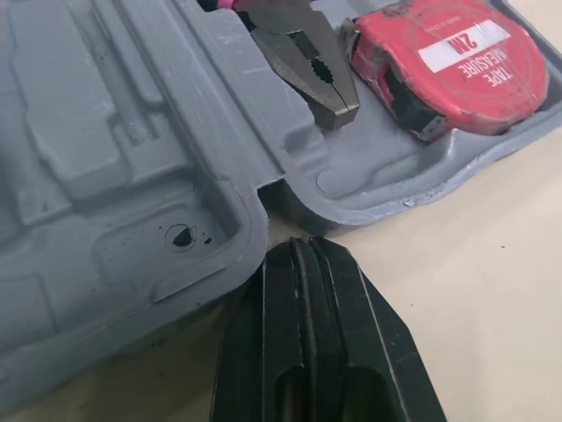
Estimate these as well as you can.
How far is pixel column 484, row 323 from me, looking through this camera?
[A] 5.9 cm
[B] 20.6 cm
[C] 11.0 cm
[C]
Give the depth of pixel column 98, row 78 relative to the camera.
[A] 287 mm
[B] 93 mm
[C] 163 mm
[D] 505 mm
[B]
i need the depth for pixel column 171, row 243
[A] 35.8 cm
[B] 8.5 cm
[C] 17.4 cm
[B]
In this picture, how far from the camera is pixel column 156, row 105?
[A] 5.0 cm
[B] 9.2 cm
[B]
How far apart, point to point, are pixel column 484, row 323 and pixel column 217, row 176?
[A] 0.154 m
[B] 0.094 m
[B]
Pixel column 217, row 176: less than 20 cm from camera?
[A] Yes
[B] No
[A]
